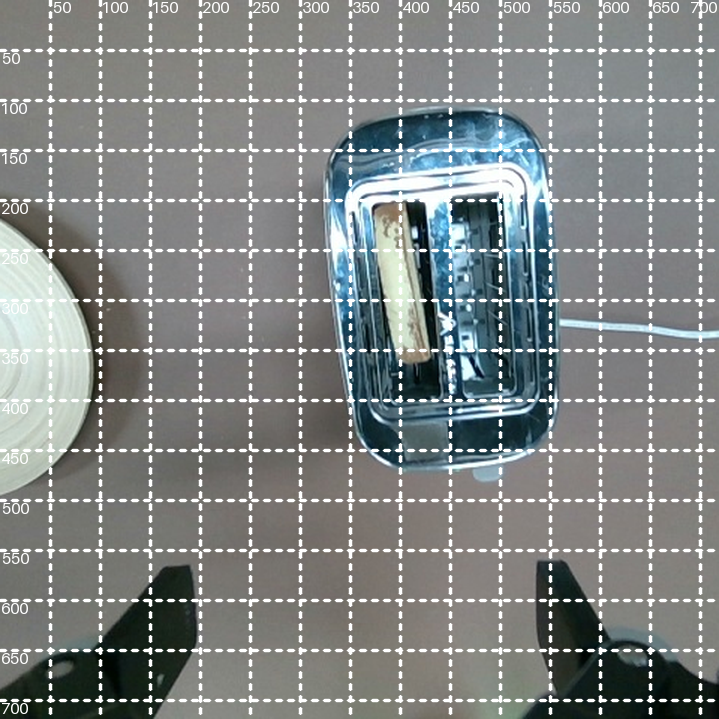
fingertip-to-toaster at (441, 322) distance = 25.4cm.
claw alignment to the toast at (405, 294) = 1.3cm right, then 7.8cm up.
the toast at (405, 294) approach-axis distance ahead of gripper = 19.6cm.
